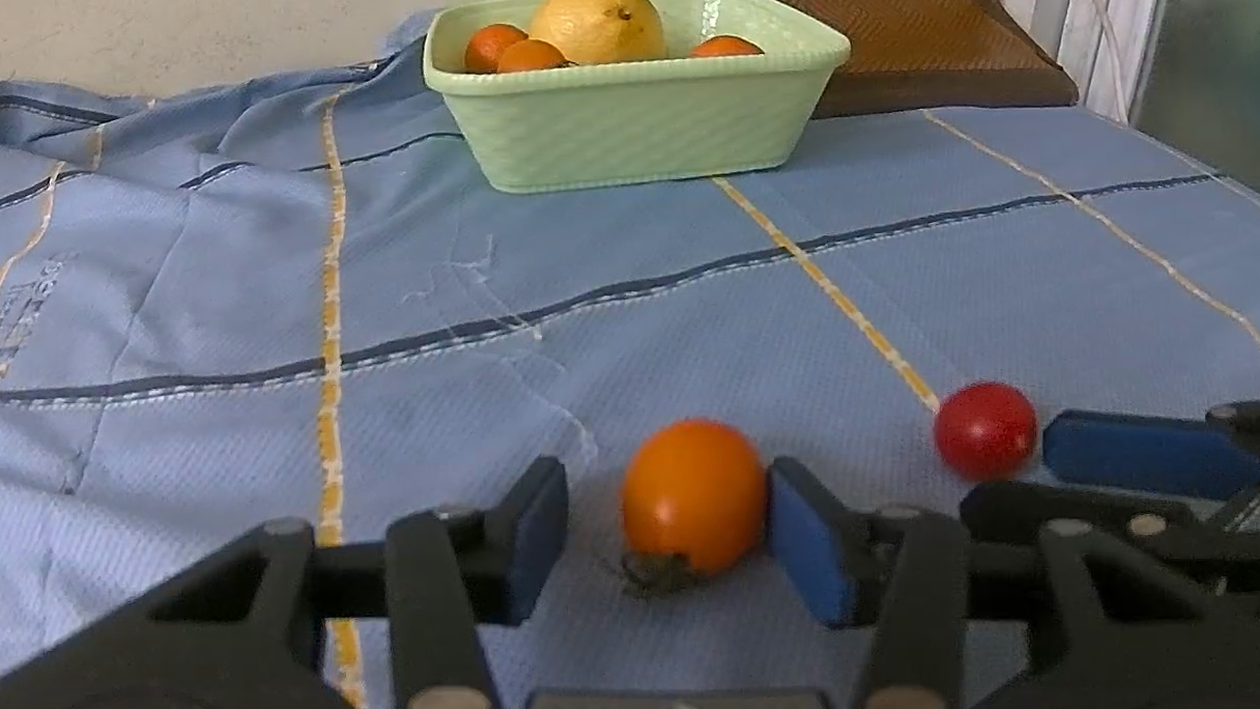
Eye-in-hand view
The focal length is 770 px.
**Question:** If a lamp at the camera lit two equally pale objects, which would get less light, the orange fruit at (695,485) or the yellow fruit at (597,18)?
**Answer:** the yellow fruit

**Question:** Which side of the image centre has room free of the blue cloth at (96,284), left or right?
**Answer:** right

**Question:** Suppose the image is cut in two down the middle and only the left piece is saved. Is the part of the blue cloth at (96,284) in the saved piece?
**Answer:** yes

